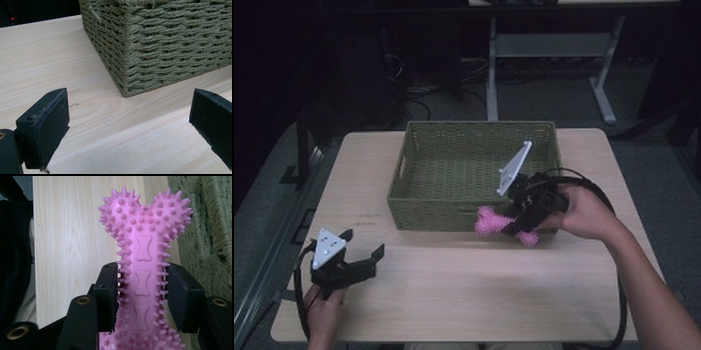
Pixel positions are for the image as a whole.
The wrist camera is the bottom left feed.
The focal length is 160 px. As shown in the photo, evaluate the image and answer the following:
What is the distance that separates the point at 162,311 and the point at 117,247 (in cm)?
19.0

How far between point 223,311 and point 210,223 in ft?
0.75

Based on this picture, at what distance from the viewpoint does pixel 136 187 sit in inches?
10.72

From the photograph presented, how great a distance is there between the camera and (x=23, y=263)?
1.136 ft

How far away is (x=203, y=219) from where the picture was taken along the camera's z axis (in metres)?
0.24

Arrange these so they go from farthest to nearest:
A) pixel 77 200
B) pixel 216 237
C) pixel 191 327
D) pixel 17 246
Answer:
pixel 17 246 → pixel 77 200 → pixel 216 237 → pixel 191 327

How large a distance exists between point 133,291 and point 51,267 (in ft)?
0.73

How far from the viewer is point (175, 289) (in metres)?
0.08

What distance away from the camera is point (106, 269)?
9.0 centimetres

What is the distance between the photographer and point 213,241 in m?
0.24

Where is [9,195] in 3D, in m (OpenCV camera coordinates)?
(-0.333, -0.213, 0.513)

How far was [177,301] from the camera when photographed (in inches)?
2.94

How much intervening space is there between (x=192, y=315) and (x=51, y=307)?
0.784 ft

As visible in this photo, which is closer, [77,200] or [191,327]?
[191,327]

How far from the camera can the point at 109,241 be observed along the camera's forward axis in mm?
263

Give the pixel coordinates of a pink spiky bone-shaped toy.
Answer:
[143,259]

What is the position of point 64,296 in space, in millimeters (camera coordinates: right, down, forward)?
(-83, 54, 258)

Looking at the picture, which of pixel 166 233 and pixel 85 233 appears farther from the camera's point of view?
pixel 85 233
